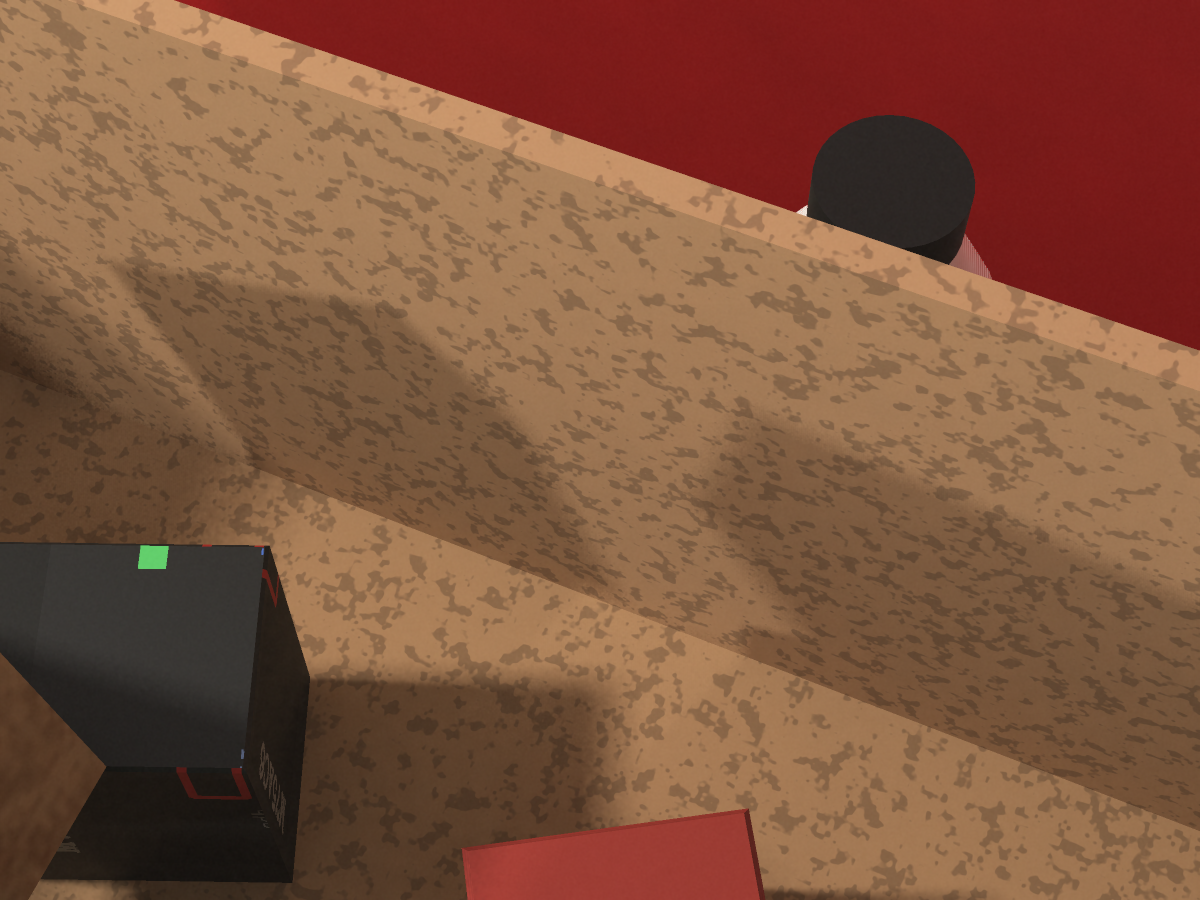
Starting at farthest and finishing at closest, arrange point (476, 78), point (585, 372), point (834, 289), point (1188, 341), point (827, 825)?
point (476, 78)
point (1188, 341)
point (827, 825)
point (585, 372)
point (834, 289)

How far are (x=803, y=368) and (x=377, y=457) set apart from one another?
0.14 m

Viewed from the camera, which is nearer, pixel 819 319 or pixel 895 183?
pixel 819 319

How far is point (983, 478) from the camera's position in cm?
39.3

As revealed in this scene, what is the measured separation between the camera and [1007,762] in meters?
0.49

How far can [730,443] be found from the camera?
0.42 metres

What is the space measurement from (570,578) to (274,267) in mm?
113

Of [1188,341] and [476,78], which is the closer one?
[1188,341]

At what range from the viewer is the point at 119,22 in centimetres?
38.1

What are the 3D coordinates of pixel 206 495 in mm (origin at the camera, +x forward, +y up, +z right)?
(523, -11, -95)

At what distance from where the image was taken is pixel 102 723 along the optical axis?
1.377 feet

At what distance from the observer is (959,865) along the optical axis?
0.48 metres

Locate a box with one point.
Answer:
(167,703)

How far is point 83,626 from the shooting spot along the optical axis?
43.0cm

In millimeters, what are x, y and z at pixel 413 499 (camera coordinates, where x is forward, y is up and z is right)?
(504, -12, -43)

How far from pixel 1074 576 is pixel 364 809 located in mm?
171

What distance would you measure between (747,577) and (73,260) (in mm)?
161

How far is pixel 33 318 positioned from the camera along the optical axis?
1.657ft
